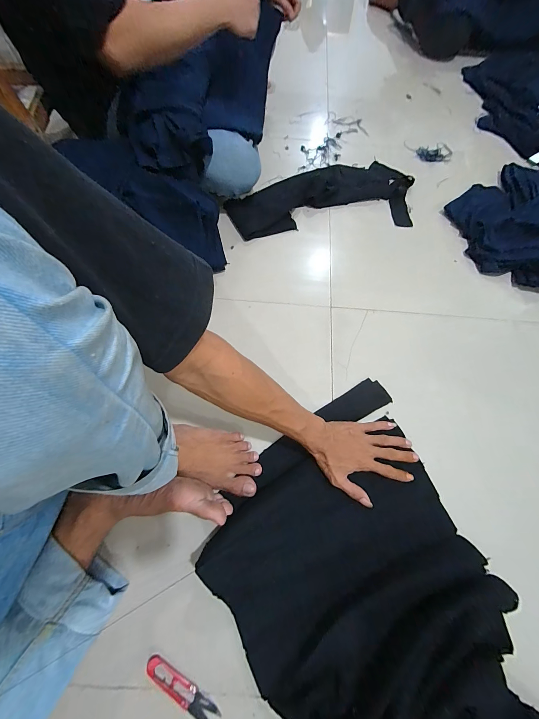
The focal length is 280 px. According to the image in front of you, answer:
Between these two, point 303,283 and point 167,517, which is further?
point 303,283

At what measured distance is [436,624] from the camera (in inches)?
14.86

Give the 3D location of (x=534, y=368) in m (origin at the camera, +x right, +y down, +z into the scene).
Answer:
(0.588, 0.018, 0.598)

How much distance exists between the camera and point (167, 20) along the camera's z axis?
488 millimetres

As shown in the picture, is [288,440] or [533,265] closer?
[288,440]

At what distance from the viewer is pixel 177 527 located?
43.9 cm

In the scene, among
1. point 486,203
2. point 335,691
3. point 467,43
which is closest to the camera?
point 335,691

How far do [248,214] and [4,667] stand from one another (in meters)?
0.82

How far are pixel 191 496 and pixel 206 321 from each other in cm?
26.5

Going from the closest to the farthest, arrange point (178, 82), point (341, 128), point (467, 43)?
point (178, 82) → point (341, 128) → point (467, 43)

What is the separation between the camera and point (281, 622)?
385mm

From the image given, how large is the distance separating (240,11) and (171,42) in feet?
0.59

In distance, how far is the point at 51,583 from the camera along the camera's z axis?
1.200 ft

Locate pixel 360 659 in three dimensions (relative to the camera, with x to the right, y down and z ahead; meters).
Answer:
(0.116, 0.377, 0.363)

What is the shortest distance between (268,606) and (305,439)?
0.728ft

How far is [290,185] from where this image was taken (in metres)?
0.74

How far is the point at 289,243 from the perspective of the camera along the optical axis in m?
0.67

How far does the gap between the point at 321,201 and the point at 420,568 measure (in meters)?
0.78

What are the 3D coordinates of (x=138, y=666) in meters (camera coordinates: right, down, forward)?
(-0.167, 0.392, 0.378)

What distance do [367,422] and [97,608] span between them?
457 millimetres

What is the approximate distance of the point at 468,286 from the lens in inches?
25.57

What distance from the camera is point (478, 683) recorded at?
346 millimetres
